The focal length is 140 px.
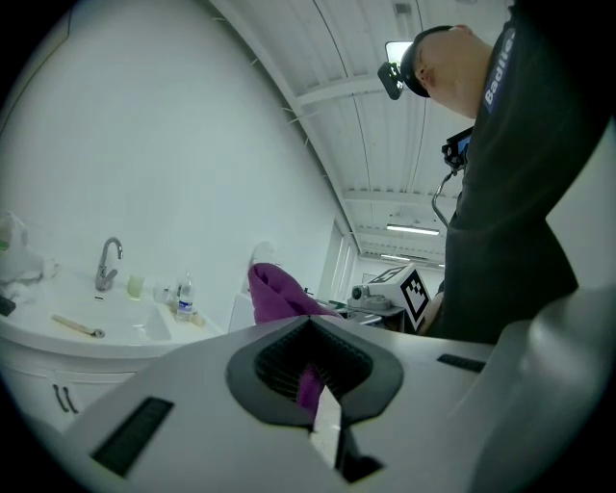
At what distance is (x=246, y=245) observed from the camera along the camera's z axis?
125.8cm

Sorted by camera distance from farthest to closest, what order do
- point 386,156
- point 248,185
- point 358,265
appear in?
point 358,265 > point 386,156 > point 248,185

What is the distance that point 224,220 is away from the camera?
1.03 metres

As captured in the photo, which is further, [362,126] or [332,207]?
[332,207]

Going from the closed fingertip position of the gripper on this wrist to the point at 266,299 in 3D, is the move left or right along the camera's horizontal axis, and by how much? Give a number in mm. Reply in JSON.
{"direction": "left", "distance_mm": 46}

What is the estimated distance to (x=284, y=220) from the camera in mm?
1699

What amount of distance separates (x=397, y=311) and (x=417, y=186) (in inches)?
119.73

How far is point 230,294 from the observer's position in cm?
113.6

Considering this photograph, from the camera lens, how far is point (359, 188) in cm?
283.6

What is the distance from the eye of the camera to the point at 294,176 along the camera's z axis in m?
1.76

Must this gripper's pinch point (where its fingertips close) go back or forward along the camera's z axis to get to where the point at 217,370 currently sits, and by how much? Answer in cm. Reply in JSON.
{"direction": "back", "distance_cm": 6.7}

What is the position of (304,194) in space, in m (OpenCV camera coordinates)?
(-0.044, -0.756, 2.025)

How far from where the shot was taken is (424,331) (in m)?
0.15

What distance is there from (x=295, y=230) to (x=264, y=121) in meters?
1.32

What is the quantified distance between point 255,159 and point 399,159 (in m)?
2.08

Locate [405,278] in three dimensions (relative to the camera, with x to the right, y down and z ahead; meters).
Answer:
(0.119, 0.039, 0.155)

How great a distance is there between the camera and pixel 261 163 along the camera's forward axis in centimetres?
126.6

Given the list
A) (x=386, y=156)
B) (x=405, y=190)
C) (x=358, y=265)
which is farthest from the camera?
(x=358, y=265)

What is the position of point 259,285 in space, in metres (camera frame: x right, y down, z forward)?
(-0.045, 0.037, 0.130)

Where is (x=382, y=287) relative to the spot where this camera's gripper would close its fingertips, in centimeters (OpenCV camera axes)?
(8.7, -0.1, 5.9)

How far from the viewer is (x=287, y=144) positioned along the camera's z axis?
1.55 meters

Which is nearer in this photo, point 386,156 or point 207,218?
point 207,218

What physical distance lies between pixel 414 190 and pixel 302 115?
91.71 inches

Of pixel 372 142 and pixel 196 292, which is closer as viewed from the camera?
pixel 196 292

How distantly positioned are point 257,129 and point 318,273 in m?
2.37

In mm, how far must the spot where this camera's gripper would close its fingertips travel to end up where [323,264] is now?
2792

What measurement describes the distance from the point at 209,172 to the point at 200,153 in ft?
0.49
